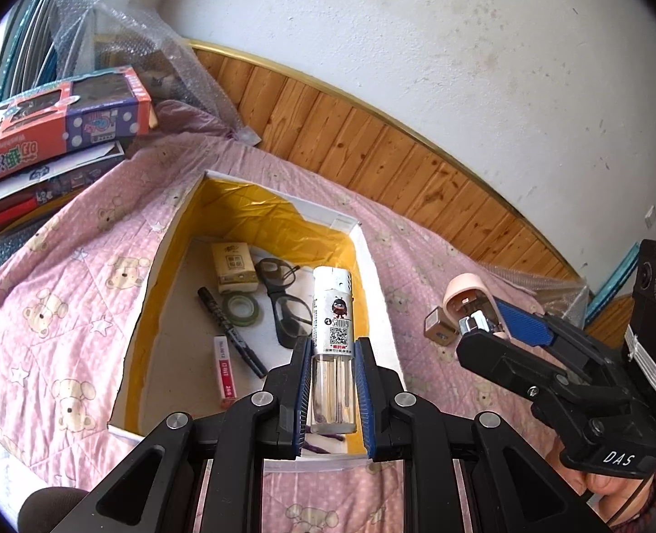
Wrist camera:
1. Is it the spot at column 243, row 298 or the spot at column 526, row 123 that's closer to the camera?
The spot at column 243, row 298.
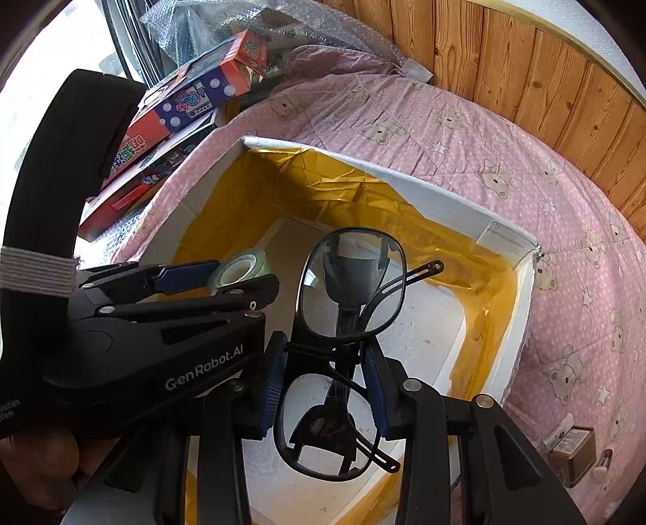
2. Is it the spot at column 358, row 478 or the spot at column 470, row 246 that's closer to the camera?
The spot at column 470, row 246.
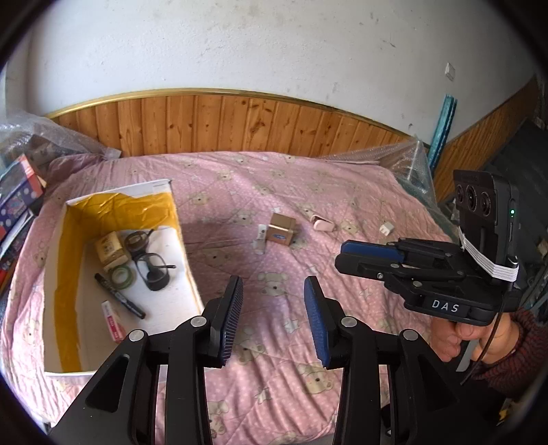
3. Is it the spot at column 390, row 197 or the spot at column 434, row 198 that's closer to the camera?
The spot at column 390, row 197.
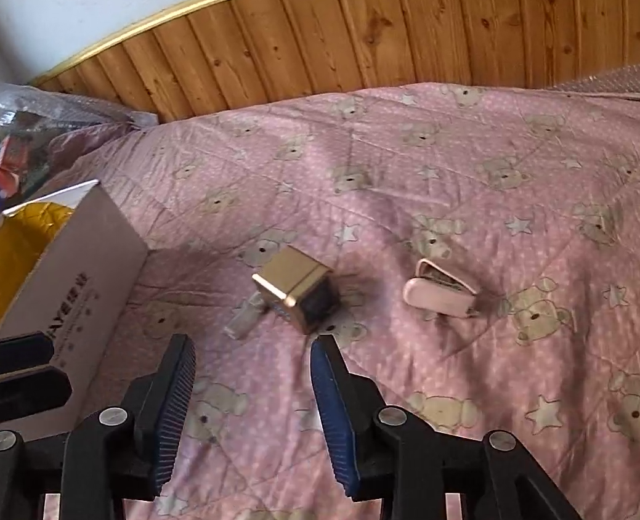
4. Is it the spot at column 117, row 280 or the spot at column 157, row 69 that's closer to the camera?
The spot at column 117, row 280.
